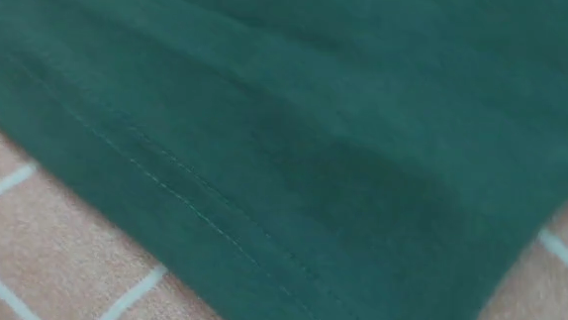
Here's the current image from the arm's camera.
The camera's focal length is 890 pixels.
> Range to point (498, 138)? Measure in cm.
about 18.2cm
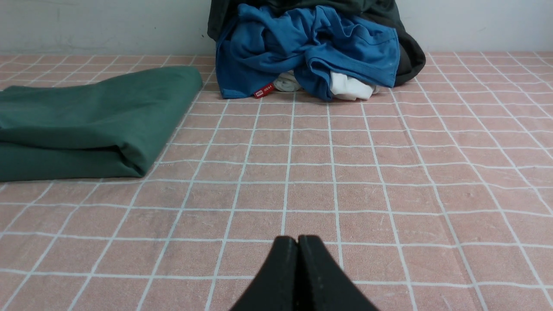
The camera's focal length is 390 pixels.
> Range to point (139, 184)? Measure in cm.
about 40.8cm
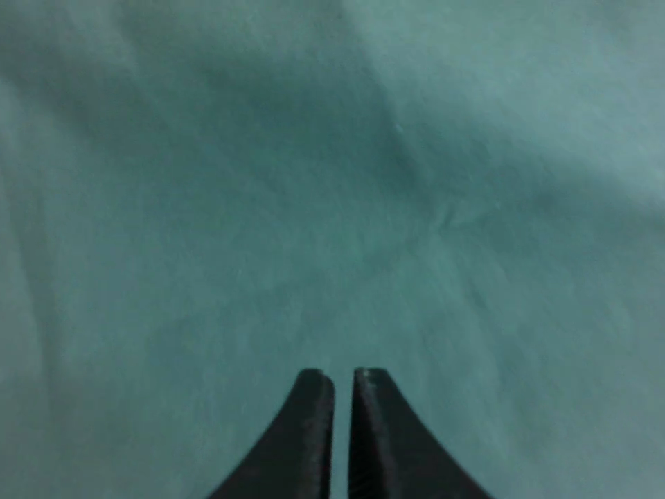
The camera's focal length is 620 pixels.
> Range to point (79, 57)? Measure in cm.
about 17.8cm
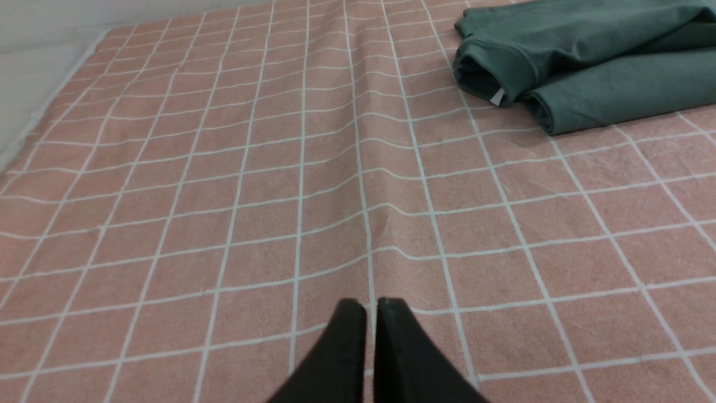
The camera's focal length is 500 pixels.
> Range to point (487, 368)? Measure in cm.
about 24.3cm
